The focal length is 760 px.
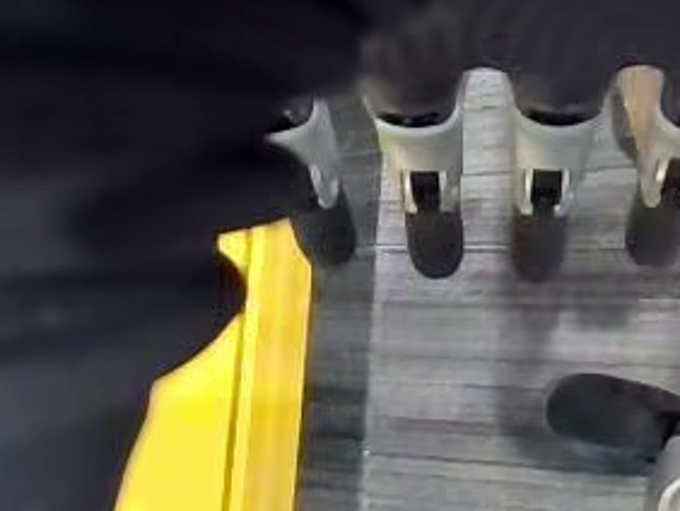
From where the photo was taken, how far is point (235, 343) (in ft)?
1.312

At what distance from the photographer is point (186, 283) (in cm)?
6.9

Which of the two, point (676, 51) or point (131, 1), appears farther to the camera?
point (676, 51)

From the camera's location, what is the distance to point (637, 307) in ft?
1.717

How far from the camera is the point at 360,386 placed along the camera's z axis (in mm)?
601

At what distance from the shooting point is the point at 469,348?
0.569 m

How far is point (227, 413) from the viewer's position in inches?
15.57

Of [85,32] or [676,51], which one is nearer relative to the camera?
[85,32]

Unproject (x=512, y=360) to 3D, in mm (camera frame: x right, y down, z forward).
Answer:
(129, 79, 553)

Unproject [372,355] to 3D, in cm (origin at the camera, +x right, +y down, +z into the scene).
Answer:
(2.6, 8.0, 60.0)

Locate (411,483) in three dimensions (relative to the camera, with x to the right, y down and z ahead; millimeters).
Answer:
(54, 177, 572)

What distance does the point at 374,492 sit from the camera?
0.583 metres

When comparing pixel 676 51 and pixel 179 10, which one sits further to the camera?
pixel 676 51

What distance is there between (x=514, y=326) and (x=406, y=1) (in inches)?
19.93

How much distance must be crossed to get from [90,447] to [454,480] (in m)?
0.517

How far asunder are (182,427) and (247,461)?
0.040 metres

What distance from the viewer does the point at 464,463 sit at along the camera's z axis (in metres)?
0.557

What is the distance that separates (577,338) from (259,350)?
0.253 meters

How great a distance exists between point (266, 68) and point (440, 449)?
0.537m

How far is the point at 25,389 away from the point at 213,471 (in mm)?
350

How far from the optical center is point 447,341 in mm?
577
